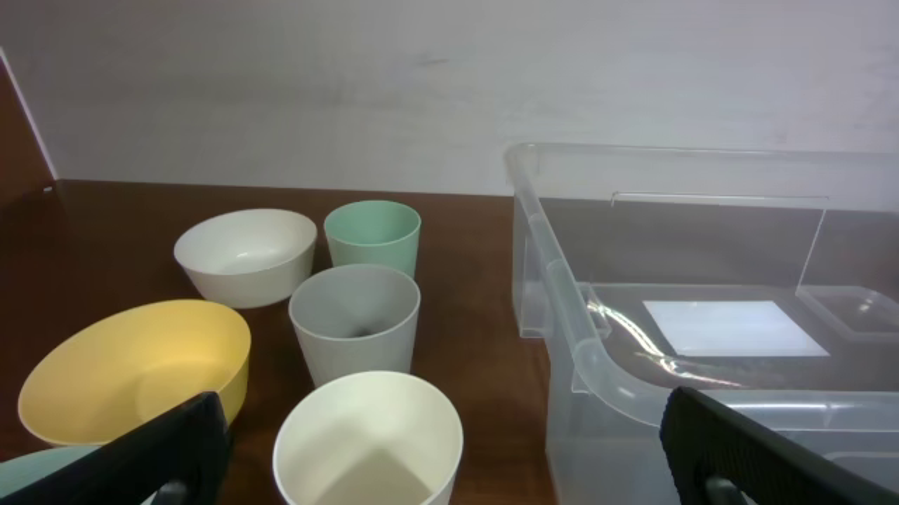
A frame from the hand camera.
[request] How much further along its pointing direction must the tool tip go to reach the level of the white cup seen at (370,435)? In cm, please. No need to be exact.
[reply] 10
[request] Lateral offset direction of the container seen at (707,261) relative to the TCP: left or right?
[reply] right
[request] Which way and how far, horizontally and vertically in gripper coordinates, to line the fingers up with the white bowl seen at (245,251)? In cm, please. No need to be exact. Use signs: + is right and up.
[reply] (-21, -12)
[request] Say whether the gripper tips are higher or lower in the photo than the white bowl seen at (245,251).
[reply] lower
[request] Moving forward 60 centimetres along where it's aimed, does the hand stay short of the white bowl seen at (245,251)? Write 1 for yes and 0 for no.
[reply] 0
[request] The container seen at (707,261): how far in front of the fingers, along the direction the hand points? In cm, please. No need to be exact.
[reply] 31
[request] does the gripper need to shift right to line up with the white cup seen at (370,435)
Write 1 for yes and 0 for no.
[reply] 0
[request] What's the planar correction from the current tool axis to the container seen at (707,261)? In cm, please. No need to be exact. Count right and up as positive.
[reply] (24, -12)
